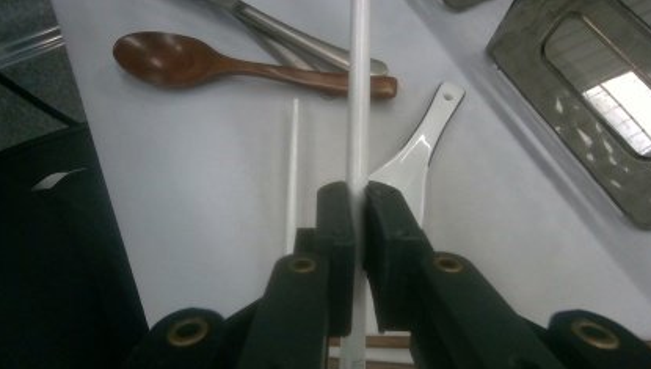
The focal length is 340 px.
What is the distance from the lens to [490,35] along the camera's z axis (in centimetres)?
24.4

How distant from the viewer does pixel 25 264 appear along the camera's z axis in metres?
0.198

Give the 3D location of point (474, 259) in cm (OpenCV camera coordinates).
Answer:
(8.2, 4.1, 18.6)

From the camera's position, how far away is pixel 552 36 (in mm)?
186

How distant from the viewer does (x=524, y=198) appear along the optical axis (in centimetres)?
19.9

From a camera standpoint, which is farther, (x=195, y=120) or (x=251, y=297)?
(x=195, y=120)

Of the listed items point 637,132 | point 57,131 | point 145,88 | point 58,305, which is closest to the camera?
point 637,132

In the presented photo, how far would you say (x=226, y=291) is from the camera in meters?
0.179

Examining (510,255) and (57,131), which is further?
(57,131)

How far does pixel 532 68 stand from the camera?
8.11 inches

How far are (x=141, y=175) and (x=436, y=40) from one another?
21.6 centimetres

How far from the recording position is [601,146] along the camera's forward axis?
18.8 cm

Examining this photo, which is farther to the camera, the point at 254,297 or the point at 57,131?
the point at 57,131

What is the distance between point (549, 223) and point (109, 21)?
1.057 ft

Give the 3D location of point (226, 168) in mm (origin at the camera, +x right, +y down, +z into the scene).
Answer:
(-59, -9, 205)

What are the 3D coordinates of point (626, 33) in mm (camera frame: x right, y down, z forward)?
(135, -68, 152)

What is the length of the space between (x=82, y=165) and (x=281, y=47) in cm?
23.9

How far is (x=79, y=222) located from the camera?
228mm

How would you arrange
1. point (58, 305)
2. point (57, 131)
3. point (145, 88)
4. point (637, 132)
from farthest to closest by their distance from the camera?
point (57, 131), point (145, 88), point (58, 305), point (637, 132)

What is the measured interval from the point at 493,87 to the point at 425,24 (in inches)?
2.66

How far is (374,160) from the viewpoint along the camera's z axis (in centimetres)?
20.7

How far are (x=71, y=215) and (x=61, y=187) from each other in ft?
0.259

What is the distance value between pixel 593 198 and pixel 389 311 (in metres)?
0.196
